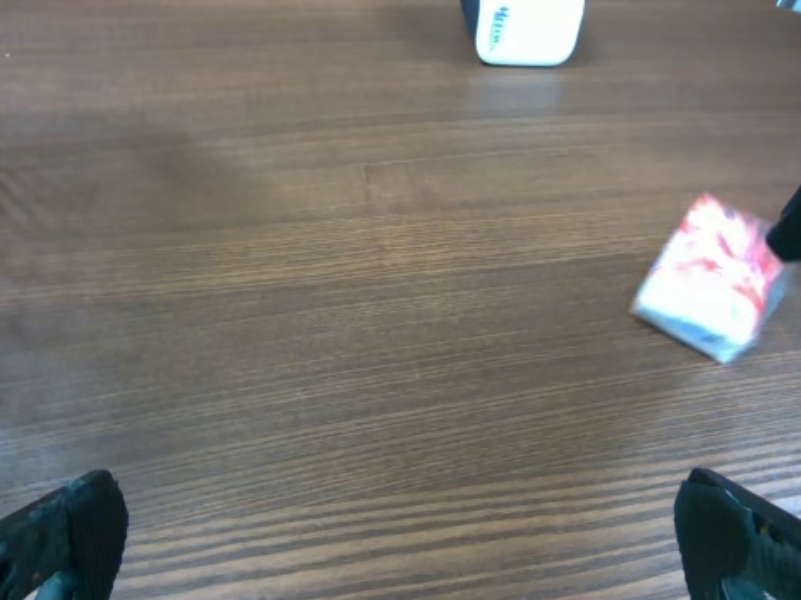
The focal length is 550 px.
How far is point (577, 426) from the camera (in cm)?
25.2
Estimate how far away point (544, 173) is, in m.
0.38
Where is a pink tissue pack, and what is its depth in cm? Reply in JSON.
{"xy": [712, 289], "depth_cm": 27.5}
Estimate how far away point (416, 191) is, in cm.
35.6
